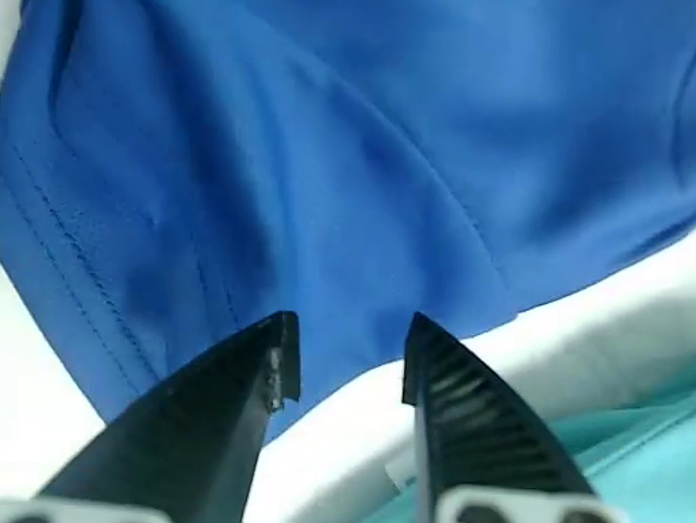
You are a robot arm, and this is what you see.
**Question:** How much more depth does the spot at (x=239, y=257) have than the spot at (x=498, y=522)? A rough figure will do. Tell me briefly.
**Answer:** Roughly 8 centimetres.

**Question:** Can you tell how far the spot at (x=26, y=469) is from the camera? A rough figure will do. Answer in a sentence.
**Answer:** It's about 18 centimetres away.

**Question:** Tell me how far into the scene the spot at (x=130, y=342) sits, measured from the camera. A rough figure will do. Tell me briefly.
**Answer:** About 16 centimetres from the camera.

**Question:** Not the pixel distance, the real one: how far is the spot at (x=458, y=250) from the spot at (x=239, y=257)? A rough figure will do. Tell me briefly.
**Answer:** Roughly 6 centimetres.

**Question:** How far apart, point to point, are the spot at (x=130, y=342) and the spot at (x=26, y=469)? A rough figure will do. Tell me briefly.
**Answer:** Around 5 centimetres, point to point.

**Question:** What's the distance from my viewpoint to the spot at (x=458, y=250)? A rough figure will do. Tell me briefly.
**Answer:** Approximately 16 centimetres.

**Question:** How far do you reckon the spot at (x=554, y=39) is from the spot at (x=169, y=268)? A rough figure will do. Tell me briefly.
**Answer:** roughly 11 centimetres

